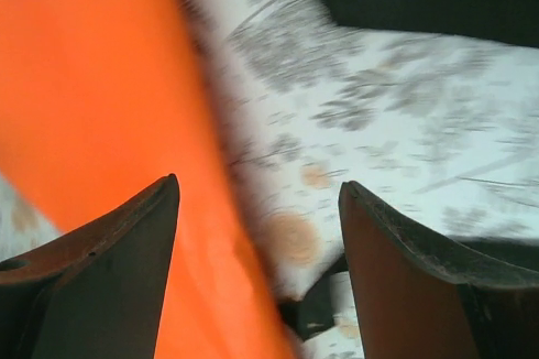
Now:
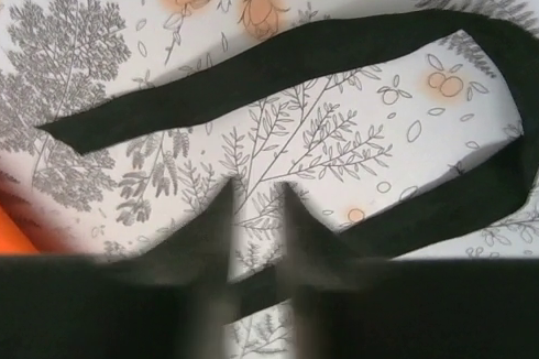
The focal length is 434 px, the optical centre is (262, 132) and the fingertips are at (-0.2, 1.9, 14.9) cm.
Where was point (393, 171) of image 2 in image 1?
out of view
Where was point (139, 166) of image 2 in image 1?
[392, 67]
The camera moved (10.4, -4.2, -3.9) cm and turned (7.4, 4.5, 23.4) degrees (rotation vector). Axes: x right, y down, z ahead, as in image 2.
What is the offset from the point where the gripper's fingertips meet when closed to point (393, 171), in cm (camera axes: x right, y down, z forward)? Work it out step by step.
Match in image 1: out of view, so can't triangulate
Depth ≈ 19.8 cm
Right of the camera = (x − centre x) × depth ÷ focal length = (393 − 262) × 19.8 ÷ 434 = 6.0 cm
Down from the camera = (y − centre y) × depth ÷ focal length = (171 − 132) × 19.8 ÷ 434 = 1.8 cm
Offset = (right, down, depth) − fingertips = (6.0, 1.8, 19.8) − (-0.2, 1.9, 14.9) = (6.2, -0.1, 4.9) cm
Between the fingers? no
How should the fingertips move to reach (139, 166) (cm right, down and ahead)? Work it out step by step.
Match in image 1: (392, 67)
Lens distortion: small
With the camera's turn undone = (392, 67) rotated by (-7.4, -4.5, -23.4) degrees = (331, 85)
Disparity in x = 331 − 139 = 192 px
Pixels from centre = 331 − 262 = 69 px
Depth = (focal length × move right − pixels from centre × move ahead) ÷ disparity = (434 × 10.4 − 69 × (-3.9)) ÷ 192 = (4513.6 − (-269.1)) ÷ 192 = 4782.7 ÷ 192 = 24.9 cm
Right of the camera = (x − centre x) × depth ÷ focal length = (139 − 262) × 24.9 ÷ 434 = -7.1 cm
Down from the camera = (y − centre y) × depth ÷ focal length = (166 − 132) × 24.9 ÷ 434 = 2.0 cm
Offset = (right, down, depth) − fingertips = (-7.1, 2.0, 24.9) − (-0.2, 1.9, 14.9) = (-6.9, 0.1, 10.0) cm
Between the fingers? no
